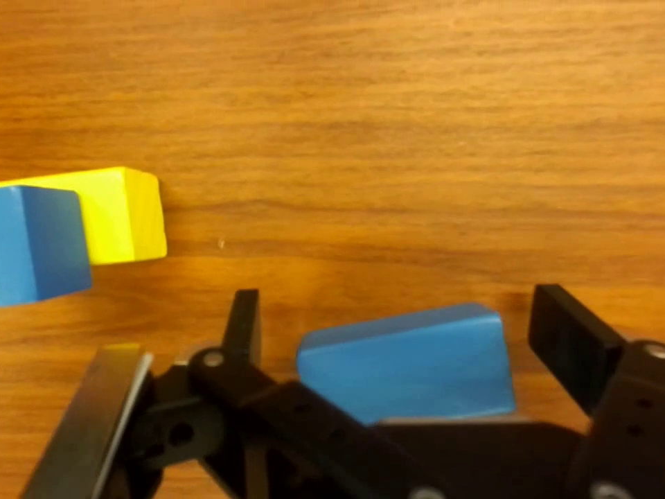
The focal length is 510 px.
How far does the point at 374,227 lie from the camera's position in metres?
0.180

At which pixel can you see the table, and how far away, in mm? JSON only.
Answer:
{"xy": [458, 138], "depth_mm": 178}

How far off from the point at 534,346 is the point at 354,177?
0.081 m

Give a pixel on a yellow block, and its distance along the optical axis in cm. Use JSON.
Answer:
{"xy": [118, 217], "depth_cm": 15.2}

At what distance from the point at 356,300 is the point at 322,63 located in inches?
3.34

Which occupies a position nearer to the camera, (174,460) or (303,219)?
(174,460)

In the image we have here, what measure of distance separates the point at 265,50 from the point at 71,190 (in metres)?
0.083

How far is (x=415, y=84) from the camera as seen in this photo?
178 mm

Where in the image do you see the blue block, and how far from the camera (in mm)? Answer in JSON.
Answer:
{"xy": [409, 366], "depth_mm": 149}

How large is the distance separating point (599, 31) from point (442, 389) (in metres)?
0.129

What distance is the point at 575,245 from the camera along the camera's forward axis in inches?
6.96

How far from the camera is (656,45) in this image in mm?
172

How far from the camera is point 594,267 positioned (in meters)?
0.177

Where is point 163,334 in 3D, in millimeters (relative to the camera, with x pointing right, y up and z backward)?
(-62, -31, -185)

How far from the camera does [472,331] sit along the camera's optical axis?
0.147 meters

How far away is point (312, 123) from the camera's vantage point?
18.0 centimetres

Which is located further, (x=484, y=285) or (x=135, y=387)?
(x=484, y=285)

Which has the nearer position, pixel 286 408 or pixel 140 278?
pixel 286 408

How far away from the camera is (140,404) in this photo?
100mm

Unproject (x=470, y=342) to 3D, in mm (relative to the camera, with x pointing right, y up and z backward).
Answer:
(39, -27, -147)
